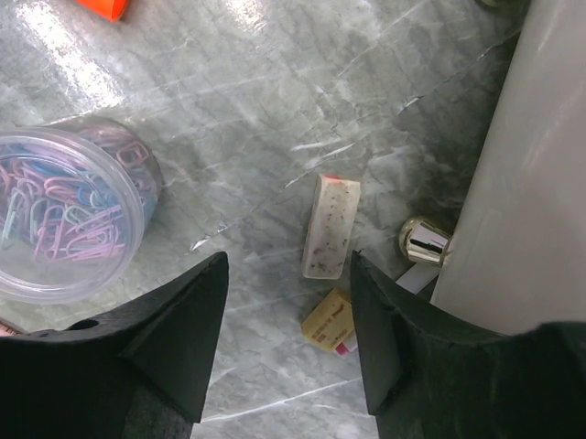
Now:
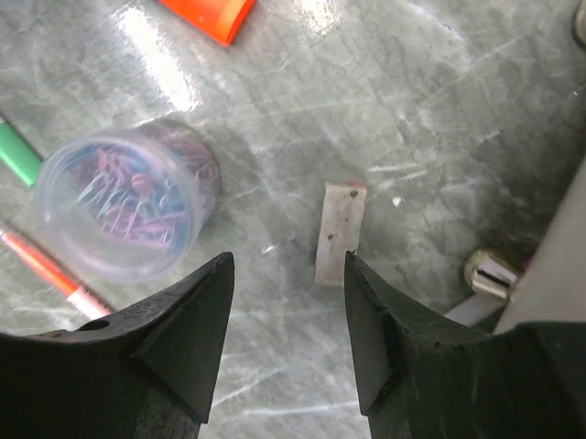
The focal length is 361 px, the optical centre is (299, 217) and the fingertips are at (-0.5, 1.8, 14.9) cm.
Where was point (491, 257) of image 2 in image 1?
[423, 225]
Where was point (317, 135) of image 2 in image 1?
[233, 117]
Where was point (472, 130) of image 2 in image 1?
[391, 98]
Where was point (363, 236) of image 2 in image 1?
[297, 219]
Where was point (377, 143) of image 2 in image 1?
[297, 119]
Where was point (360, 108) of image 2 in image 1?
[275, 84]
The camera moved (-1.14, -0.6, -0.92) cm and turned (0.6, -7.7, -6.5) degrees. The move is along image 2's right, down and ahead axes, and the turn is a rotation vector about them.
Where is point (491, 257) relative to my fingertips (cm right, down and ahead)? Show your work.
In image 1: (423, 225)
Lens distortion: small, but the shift is too small to rely on once the turn is undone
Depth ~ 18.3 cm
Right of the camera = (x - centre x) * depth / focal length = (491 - 299) * 18.3 / 361 = 9.7 cm
Down from the camera = (y - centre y) * depth / focal length = (257 - 217) * 18.3 / 361 = 2.0 cm
From the fingertips = (right, down, depth) - fingertips = (9.7, 2.0, 18.3) - (-0.5, 1.8, 14.9) = (10.2, 0.2, 3.4) cm
Between the fingers? no
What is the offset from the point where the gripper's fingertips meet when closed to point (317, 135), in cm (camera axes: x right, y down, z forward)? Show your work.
In image 1: (233, 117)
Lens distortion: small
Corrected for the turn = (233, 117) rotated by (-0.6, 7.7, 6.5) degrees = (294, 118)
Disparity in x = 294 - 317 = -23 px
Pixels from centre = 294 - 299 = -5 px
Depth = (focal length * move right - pixels from centre * move ahead) / disparity = (361 * (-1.14) - (-5) * (-0.92)) / (-23) = (-411.54 - 4.6) / (-23) = -416.14 / (-23) = 18.1 cm
Right of the camera = (x - centre x) * depth / focal length = (317 - 299) * 18.1 / 361 = 0.9 cm
Down from the camera = (y - centre y) * depth / focal length = (135 - 217) * 18.1 / 361 = -4.1 cm
From the fingertips = (right, down, depth) - fingertips = (0.9, -4.1, 18.1) - (-0.5, 1.8, 14.9) = (1.4, -5.9, 3.2) cm
Between the fingers? no
